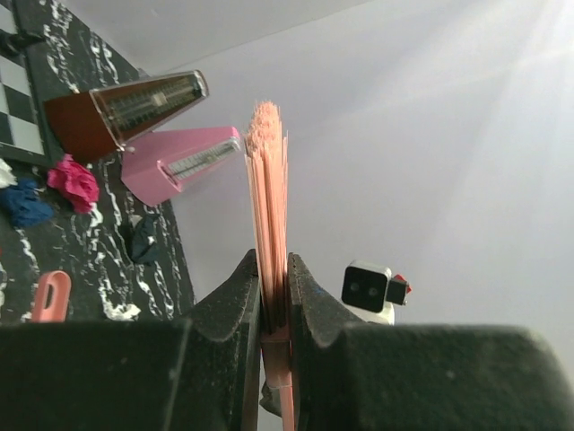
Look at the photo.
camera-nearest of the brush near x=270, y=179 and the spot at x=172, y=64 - the brush near x=270, y=179
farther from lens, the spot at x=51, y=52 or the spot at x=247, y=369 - the spot at x=51, y=52
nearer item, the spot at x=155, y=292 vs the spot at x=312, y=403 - the spot at x=312, y=403
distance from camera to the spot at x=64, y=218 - 16.8 inches
